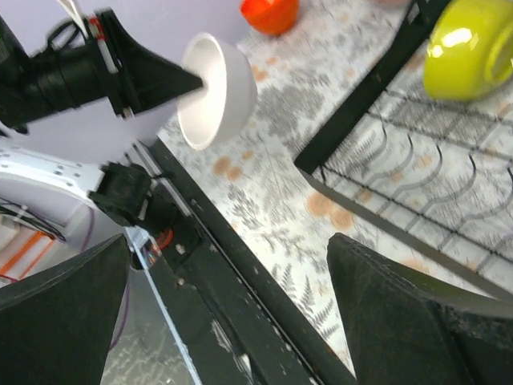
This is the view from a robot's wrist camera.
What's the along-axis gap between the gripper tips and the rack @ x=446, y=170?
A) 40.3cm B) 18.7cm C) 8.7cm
B) 18.7cm
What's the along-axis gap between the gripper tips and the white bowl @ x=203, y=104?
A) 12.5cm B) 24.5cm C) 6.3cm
B) 24.5cm
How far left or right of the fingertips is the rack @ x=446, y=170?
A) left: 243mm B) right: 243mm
B) right: 243mm
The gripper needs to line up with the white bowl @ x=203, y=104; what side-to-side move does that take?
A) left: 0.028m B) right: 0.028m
A) left: 0.028m
